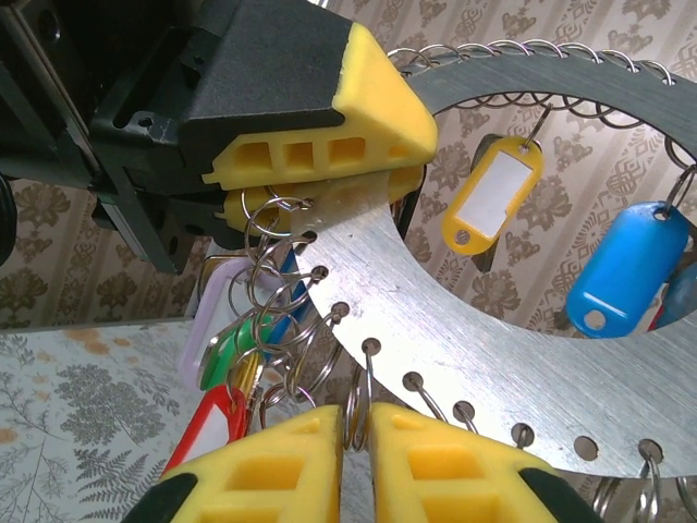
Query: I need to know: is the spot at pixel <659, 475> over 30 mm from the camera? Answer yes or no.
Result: yes
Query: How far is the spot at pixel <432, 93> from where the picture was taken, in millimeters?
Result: Its depth is about 138 mm.
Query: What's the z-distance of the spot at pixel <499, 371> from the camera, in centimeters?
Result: 8.8 cm.
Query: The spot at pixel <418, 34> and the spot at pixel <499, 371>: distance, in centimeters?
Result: Close to 69.0 cm.
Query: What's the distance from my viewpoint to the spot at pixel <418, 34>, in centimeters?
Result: The depth is 66.1 cm.
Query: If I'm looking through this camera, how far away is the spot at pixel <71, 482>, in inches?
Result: The camera is 15.7 in from the spot at pixel <71, 482>.
